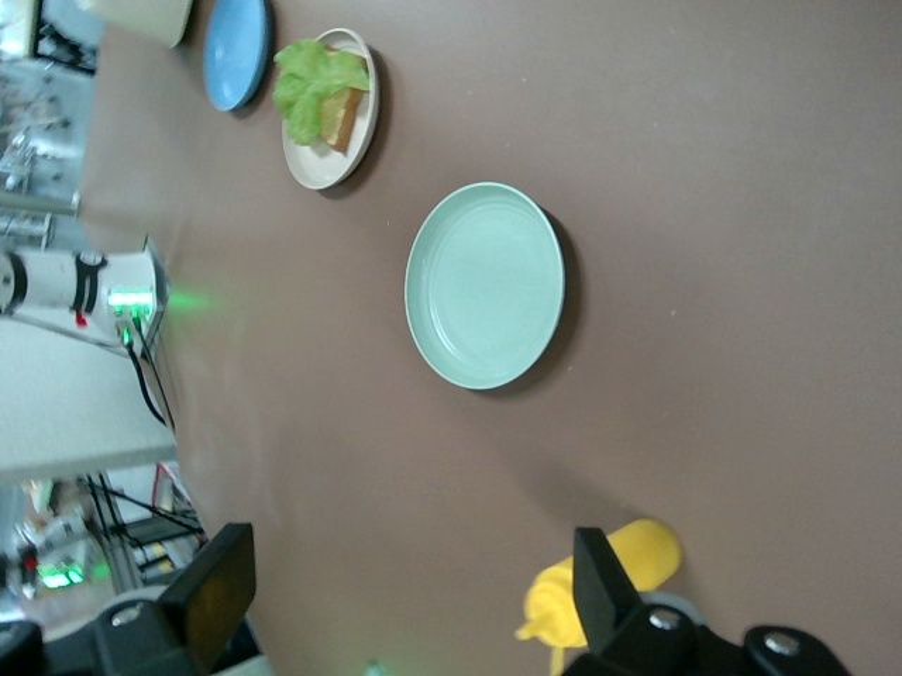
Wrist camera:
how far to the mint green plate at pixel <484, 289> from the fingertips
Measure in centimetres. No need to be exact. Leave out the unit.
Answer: 40
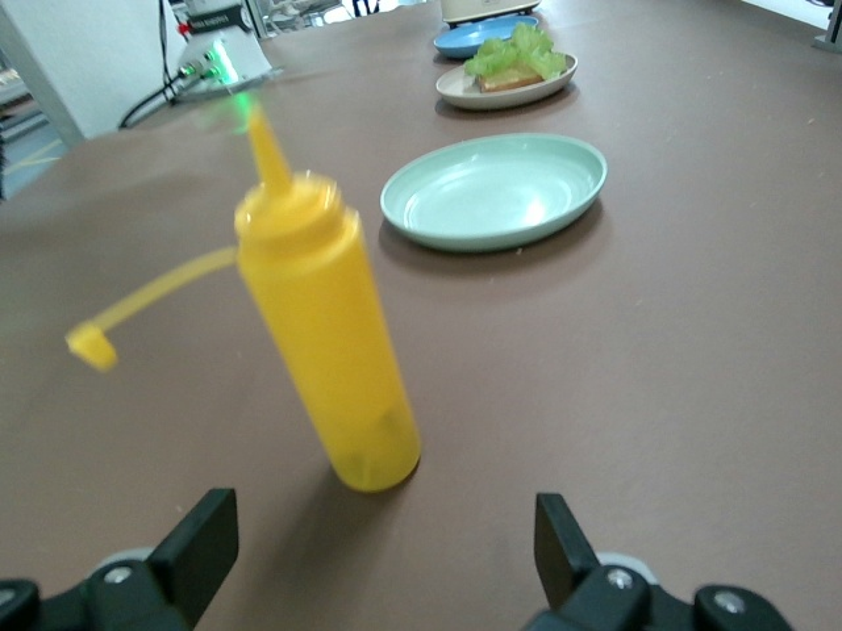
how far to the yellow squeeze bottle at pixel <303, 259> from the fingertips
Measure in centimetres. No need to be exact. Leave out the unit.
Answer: 9
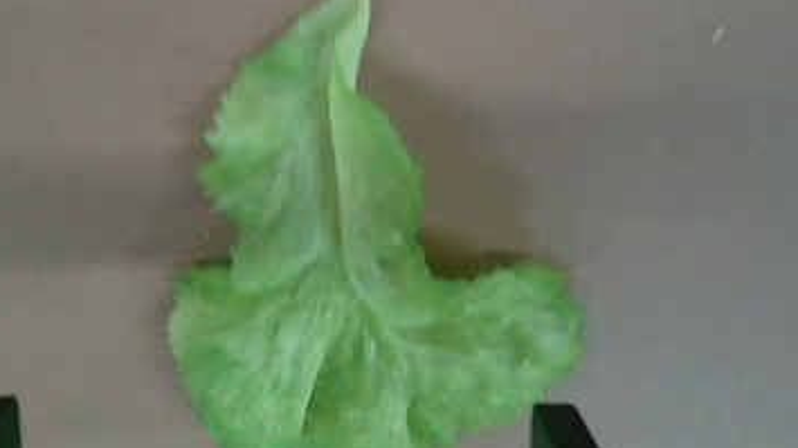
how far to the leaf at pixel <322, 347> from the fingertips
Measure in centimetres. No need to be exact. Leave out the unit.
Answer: 9
